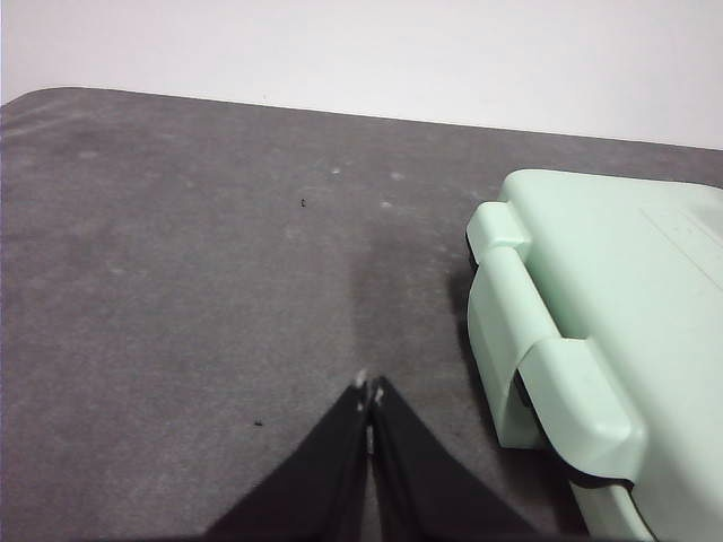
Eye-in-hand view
depth order the spot at (586, 261) vs the spot at (428, 90) - farther: spot at (428, 90)
range to the spot at (137, 269) (centimetres): 34.5
direct distance the spot at (586, 261)–the spot at (428, 90) (centimetres): 48.8
